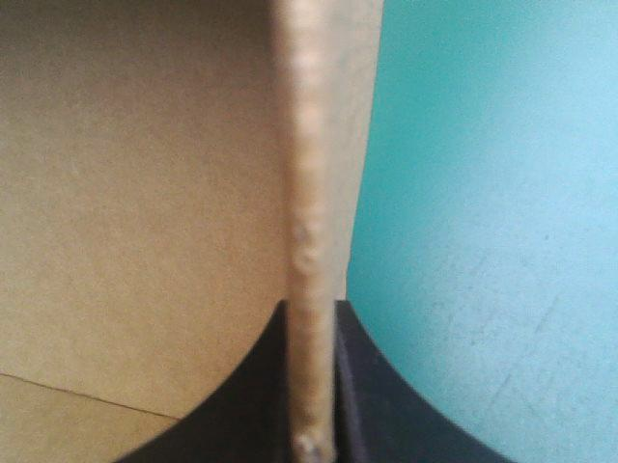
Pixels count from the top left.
1. Compare point (x=557, y=78) with point (x=409, y=426): which one is closer to the camera?
I'd say point (x=409, y=426).
2. Distance of point (x=589, y=296) from camera < 0.1 m?
No
3. which of point (x=419, y=192) and point (x=597, y=313) does the camera see from farther away
Probably point (x=419, y=192).
4. Tell me the distance between the camera and point (x=536, y=234). In m, please.
0.303 m from the camera.
5. What's the distance from my viewpoint to point (x=565, y=85)? In m, please.
Roughly 0.333 m from the viewpoint.
6. What is the direct line distance between point (x=419, y=192) and point (x=565, y=85)? In m, please.
Somewhere around 0.125 m.
